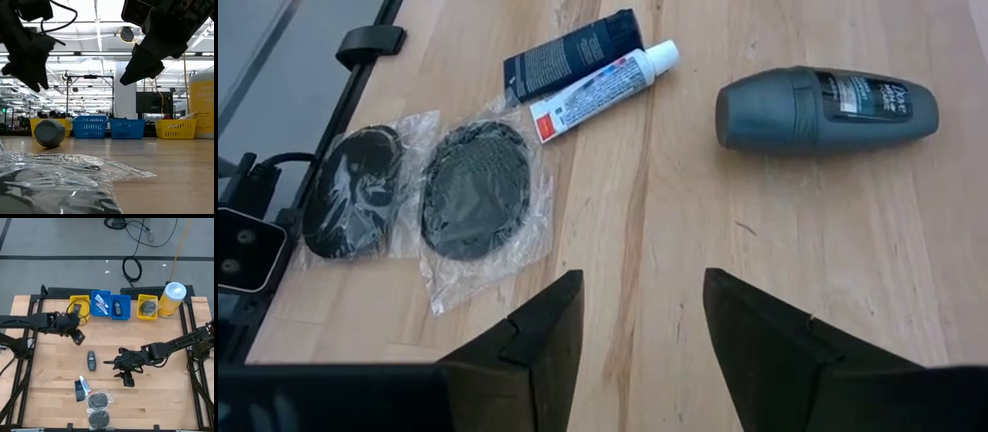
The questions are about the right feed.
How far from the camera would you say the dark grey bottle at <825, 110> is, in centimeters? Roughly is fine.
Approx. 19 cm
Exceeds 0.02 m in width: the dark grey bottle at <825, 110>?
Yes
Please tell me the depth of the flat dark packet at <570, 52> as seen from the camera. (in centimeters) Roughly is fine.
Approx. 26 cm
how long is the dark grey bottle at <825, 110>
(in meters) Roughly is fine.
Approx. 0.11 m
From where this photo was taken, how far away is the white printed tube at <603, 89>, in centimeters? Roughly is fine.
Approx. 24 cm
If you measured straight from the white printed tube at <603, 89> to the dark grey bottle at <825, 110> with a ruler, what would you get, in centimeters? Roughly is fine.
Approx. 12 cm
